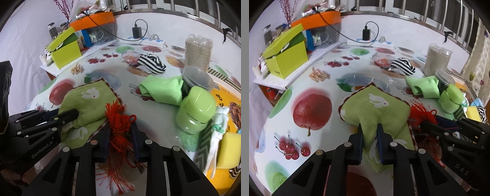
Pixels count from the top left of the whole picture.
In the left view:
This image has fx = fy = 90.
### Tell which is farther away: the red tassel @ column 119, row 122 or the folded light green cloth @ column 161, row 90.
the folded light green cloth

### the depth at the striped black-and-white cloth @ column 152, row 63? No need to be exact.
205mm

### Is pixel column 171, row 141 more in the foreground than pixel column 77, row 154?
no

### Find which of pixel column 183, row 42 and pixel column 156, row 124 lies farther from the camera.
pixel column 183, row 42

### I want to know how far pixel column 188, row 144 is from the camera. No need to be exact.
103mm

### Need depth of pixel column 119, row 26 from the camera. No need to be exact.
485mm

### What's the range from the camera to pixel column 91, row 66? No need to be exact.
291mm

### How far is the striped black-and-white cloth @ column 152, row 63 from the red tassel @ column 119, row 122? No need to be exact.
171mm

